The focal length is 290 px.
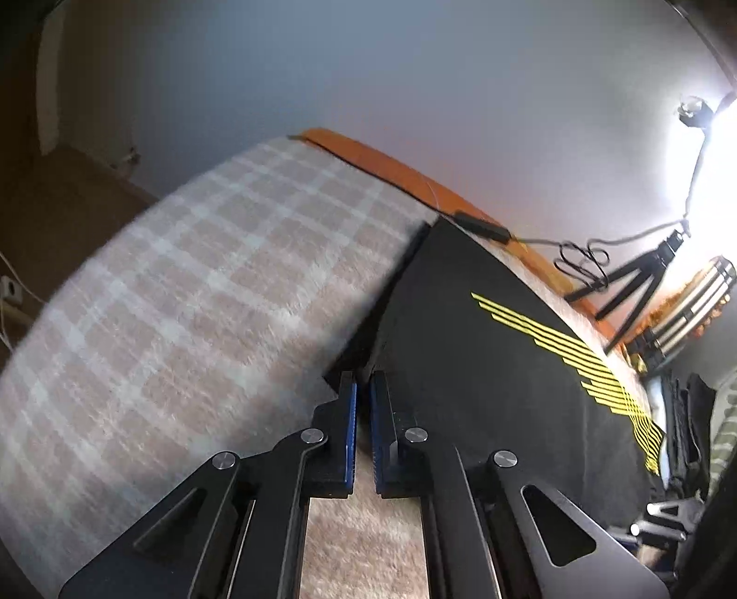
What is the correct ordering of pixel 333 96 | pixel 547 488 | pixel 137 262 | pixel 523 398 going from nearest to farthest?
pixel 547 488 → pixel 137 262 → pixel 523 398 → pixel 333 96

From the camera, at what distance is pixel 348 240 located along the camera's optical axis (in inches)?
8.56

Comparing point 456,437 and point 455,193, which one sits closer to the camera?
point 456,437

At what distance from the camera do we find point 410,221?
10.55 inches

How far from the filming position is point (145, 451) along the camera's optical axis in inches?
3.47

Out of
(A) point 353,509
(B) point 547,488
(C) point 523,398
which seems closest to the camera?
(B) point 547,488

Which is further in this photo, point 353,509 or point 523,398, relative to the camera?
point 523,398

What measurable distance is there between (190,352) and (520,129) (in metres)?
0.385

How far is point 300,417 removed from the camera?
5.10 inches

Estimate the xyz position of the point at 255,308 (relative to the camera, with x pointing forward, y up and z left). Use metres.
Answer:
(0.155, -0.005, 0.065)

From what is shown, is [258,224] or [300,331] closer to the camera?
[300,331]

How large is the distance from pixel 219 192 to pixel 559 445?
33.8 cm

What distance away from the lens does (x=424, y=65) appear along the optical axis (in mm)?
247

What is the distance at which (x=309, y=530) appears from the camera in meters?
0.097

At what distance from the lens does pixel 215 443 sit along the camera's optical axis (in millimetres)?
106

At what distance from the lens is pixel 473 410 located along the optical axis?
154 mm

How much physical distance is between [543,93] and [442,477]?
1.223 ft

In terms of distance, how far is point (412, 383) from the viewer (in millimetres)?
150

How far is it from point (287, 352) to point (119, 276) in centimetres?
12.1

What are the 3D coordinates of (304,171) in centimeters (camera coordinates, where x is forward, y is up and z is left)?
(25.5, 12.6, 6.2)

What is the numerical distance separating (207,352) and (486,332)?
18.7 cm

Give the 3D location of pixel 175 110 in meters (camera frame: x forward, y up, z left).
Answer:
(0.352, 0.356, 0.357)

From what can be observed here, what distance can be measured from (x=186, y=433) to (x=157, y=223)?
14.6 centimetres
